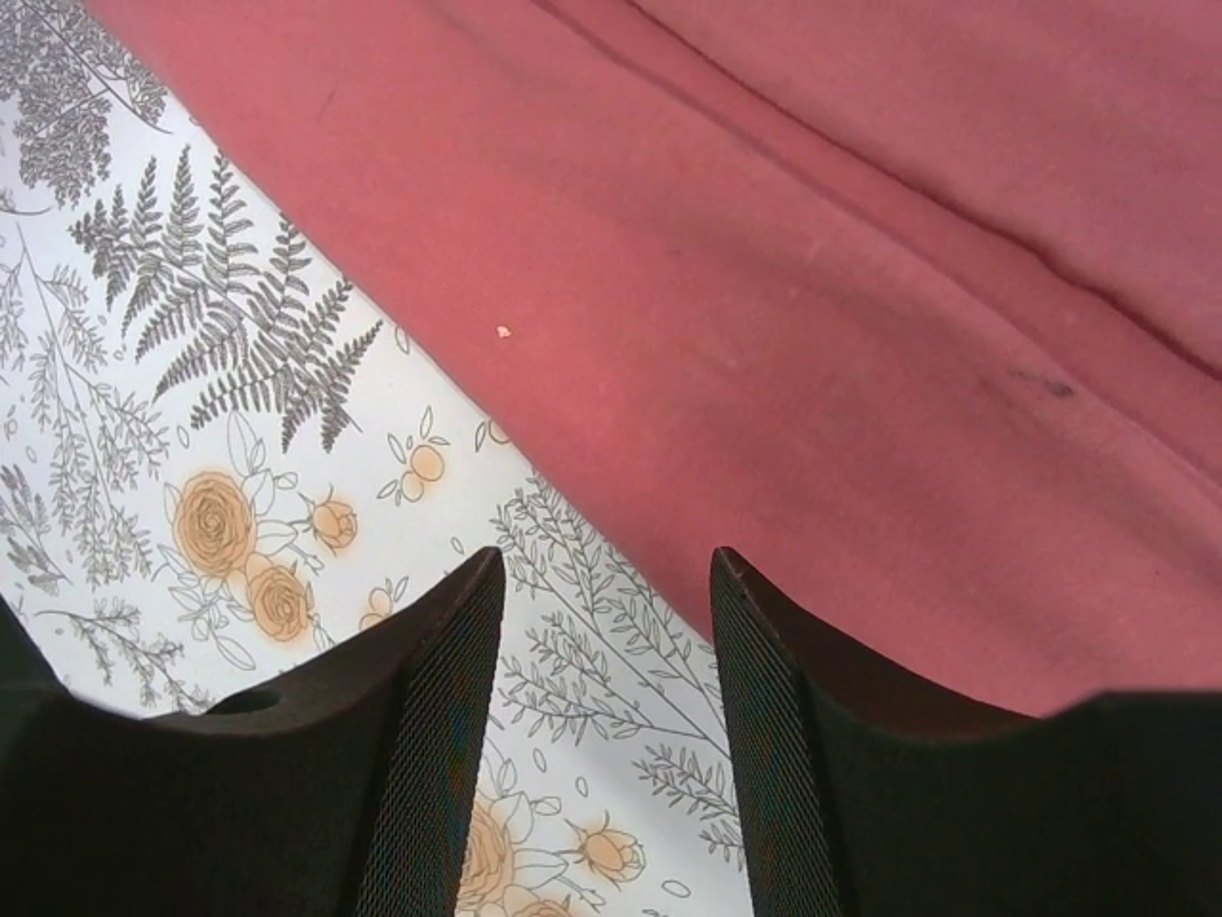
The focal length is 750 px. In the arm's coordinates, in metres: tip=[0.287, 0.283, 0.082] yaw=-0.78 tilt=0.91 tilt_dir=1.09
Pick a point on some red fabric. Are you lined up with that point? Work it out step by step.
Red fabric: pixel (749, 237)
Going straight down, the gripper lands at: (684, 535)
Gap right in the picture ≈ 0.018 m
Gap up in the picture ≈ 0.077 m
Picture right, in the arm's axes = (cos(yaw), sin(yaw)) = (cos(-0.78), sin(-0.78)) = (0.711, -0.703)
Picture up, in the arm's axes = (-sin(yaw), cos(yaw)) = (0.703, 0.711)
Move = gap right × picture right + gap up × picture up = 0.018 × (0.711, -0.703) + 0.077 × (0.703, 0.711) = (0.067, 0.042) m
Goal = tip + move = (0.287, 0.283) + (0.067, 0.042) = (0.354, 0.325) m
Distance to move = √(0.067² + 0.042²) = 0.079 m
Lined up (within 0.02 m)? 0.079 ≥ 0.02, so no
